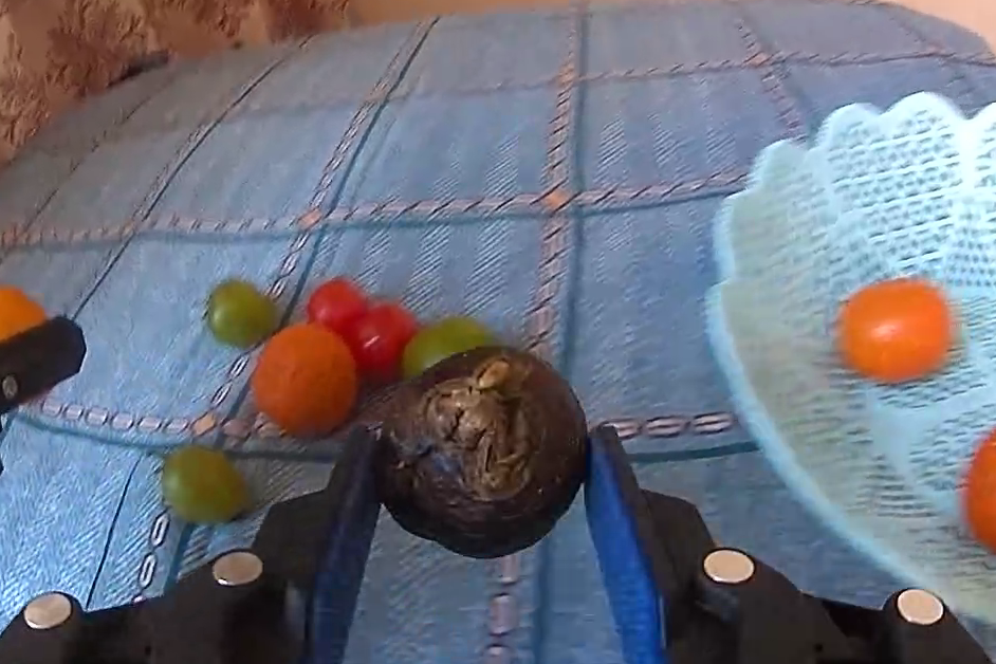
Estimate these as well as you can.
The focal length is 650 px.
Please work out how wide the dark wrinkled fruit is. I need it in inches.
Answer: Roughly 1.4 in
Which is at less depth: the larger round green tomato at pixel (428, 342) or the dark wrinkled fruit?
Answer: The dark wrinkled fruit
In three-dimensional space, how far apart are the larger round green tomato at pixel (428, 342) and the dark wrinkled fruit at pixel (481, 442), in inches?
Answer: Roughly 4.4 in
